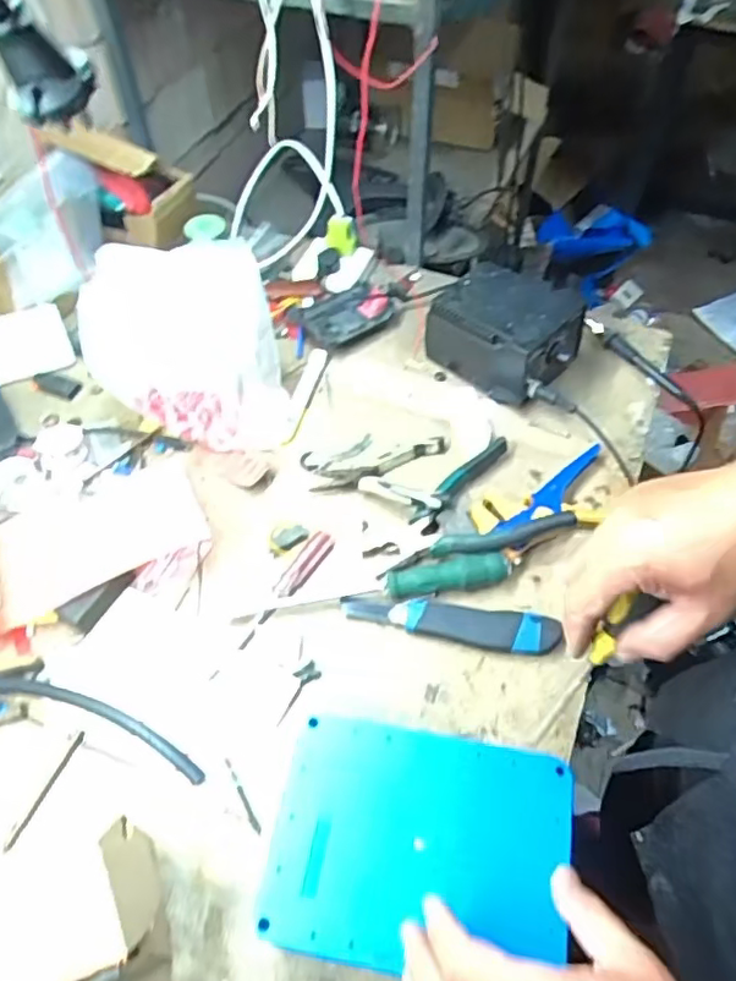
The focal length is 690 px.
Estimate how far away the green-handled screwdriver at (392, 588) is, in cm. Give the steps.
Opposite edges: (236, 618), (501, 582)
Real size across the line of sight ~ 24.7 cm
Size in the image = sqrt((501 - 236)**2 + (618 - 582)**2) = 267 px
Depth = focal length * real size / size in the image = 690 * 24.7 / 267 = 63.8 cm
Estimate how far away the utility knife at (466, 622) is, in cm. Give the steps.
Opposite edges: (342, 608), (563, 637)
Real size across the line of sight ~ 20.2 cm
Size in the image = sqrt((563 - 342)**2 + (637 - 608)**2) = 223 px
Depth = focal length * real size / size in the image = 690 * 20.2 / 223 = 62.5 cm
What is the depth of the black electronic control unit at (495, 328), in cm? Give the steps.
Opposite edges: (429, 307), (577, 355)
Real size across the line of sight ~ 17.9 cm
Size in the image = sqrt((577 - 429)**2 + (355 - 307)**2) = 156 px
Depth = focal length * real size / size in the image = 690 * 17.9 / 156 = 79.2 cm
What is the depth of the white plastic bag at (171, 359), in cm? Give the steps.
Opposite edges: (79, 345), (278, 346)
Real size across the line of sight ~ 20.6 cm
Size in the image = sqrt((278 - 79)**2 + (346 - 345)**2) = 199 px
Depth = focal length * real size / size in the image = 690 * 20.6 / 199 = 71.4 cm
